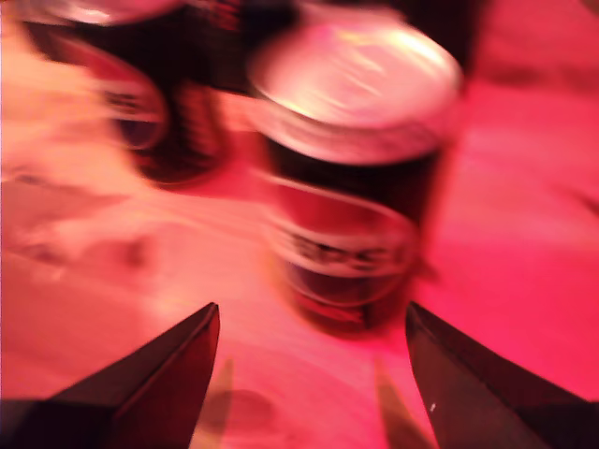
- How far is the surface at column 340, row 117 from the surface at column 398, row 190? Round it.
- 1 inch.
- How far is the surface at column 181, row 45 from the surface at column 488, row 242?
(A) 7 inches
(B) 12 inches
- A
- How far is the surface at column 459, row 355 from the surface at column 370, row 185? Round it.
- 2 inches.
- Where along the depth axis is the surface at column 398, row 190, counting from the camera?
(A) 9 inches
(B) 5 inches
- B
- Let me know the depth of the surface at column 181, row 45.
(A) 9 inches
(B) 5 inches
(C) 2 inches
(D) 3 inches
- A
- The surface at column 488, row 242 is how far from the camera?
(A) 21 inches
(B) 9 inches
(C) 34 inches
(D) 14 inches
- B
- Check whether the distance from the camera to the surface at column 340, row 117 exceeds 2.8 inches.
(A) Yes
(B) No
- A
